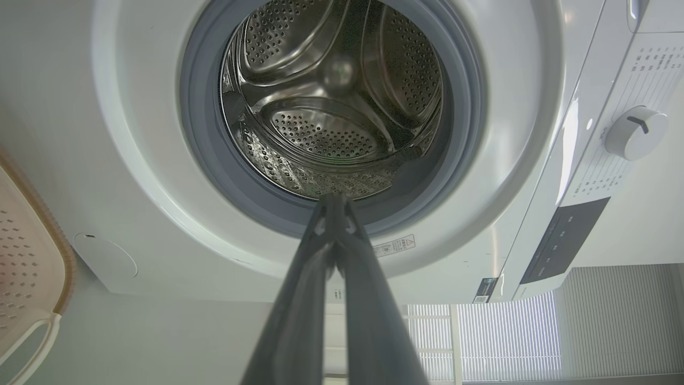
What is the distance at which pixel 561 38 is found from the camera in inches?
9.00

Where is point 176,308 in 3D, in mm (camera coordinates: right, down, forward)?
(-449, 338, 708)

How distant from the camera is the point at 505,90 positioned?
10.66 inches

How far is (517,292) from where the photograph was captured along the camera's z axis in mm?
429

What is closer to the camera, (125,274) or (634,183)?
(634,183)

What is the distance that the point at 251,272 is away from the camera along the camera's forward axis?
423 mm

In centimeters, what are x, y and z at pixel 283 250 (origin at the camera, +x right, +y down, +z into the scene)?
(-9.1, 10.4, 42.2)

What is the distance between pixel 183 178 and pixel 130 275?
25.4 centimetres

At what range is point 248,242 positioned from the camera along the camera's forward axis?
1.364ft

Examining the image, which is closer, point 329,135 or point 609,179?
point 609,179

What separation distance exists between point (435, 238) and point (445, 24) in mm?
273

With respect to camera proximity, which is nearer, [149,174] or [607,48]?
[607,48]

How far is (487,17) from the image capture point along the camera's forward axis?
9.38 inches

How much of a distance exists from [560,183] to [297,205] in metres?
0.36

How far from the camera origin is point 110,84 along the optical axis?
0.28 m

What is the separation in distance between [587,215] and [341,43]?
1.807 ft

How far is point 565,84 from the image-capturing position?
0.822ft
